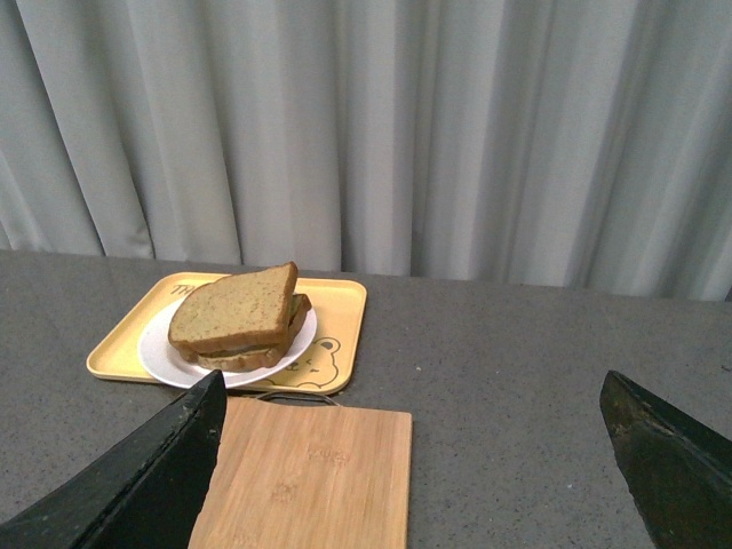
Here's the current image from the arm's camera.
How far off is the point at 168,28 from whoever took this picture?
About 55.1 cm.
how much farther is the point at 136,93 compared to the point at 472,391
About 12.7 cm.
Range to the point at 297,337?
About 52.7 cm.
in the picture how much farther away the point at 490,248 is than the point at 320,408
About 25.6 cm.
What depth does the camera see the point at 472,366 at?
About 53.0 cm.
